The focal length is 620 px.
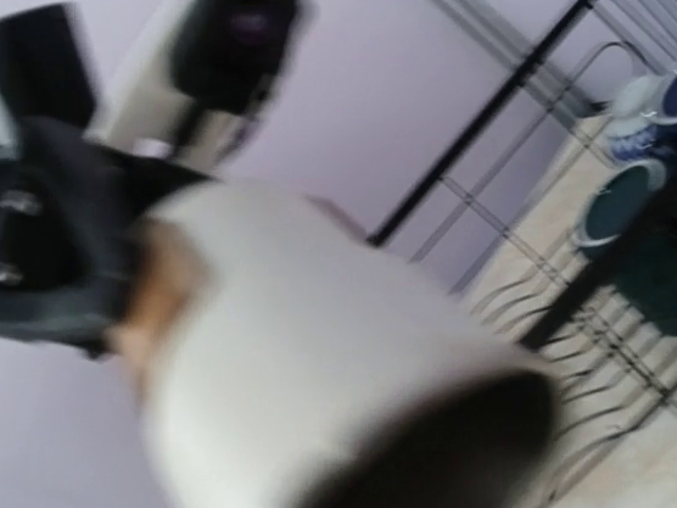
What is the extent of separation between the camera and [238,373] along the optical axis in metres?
0.097

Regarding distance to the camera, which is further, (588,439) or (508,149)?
(508,149)

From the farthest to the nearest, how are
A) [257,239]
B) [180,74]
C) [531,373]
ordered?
[180,74], [257,239], [531,373]

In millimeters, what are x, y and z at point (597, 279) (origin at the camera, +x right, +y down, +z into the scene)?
(119, 12, 273)

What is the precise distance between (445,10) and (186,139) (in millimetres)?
605

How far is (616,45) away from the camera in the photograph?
62.8 centimetres

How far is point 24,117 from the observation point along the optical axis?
24.2 centimetres

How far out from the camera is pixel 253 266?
4.50 inches

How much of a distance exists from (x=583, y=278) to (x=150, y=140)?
198 millimetres

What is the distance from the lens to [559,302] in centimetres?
28.0

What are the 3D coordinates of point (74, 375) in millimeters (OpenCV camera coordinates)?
(-288, 133, 641)

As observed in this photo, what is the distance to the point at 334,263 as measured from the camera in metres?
0.112

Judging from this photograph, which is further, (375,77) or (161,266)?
(375,77)

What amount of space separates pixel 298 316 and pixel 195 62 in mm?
127

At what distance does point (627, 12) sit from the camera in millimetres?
556

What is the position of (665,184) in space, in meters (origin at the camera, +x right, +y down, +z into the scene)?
(0.148, -0.031, 0.261)

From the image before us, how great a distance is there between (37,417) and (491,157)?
0.613 meters

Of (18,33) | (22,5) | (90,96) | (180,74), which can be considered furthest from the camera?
(22,5)

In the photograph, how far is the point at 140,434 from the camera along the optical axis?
662 millimetres

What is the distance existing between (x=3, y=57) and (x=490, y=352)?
235 millimetres

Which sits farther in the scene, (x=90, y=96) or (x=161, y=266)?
(x=90, y=96)

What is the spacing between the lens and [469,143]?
0.559 metres

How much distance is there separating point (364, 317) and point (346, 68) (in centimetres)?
65.0
